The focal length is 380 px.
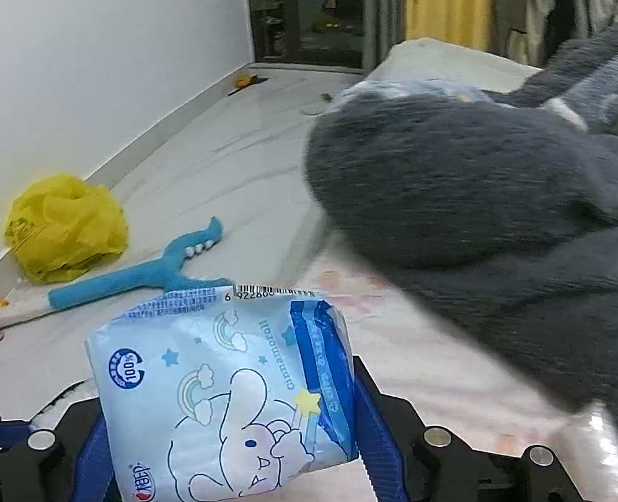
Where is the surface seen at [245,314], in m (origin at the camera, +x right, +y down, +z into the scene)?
(-0.017, 0.017, 0.099)

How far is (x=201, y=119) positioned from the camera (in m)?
1.61

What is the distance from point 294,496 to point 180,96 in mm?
1654

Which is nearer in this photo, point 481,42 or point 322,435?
point 322,435

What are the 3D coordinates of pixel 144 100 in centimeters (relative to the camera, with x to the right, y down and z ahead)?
(-60.5, -58.8, 127.9)

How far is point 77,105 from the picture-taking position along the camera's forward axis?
962mm

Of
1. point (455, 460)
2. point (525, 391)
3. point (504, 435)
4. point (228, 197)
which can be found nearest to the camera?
point (455, 460)

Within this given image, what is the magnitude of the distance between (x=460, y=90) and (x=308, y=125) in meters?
1.19

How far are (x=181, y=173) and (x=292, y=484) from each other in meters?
1.23

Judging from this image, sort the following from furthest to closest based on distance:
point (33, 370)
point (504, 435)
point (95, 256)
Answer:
point (95, 256)
point (33, 370)
point (504, 435)

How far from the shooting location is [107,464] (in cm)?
7.6

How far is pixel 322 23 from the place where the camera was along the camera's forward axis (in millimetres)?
2006

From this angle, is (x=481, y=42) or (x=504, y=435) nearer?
(x=504, y=435)

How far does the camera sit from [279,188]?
1166 mm

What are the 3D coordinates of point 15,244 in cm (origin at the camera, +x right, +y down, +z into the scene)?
(-72.8, -2.3, 75.1)

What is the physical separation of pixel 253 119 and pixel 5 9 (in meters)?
1.12

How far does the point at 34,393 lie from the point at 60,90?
0.85 m

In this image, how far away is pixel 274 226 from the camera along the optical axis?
3.358 feet

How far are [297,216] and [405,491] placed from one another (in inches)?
39.41

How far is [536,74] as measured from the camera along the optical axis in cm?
43.1

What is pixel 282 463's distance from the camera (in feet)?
0.30

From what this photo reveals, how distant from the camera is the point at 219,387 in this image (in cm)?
9.0

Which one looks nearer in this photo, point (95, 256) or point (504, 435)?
point (504, 435)
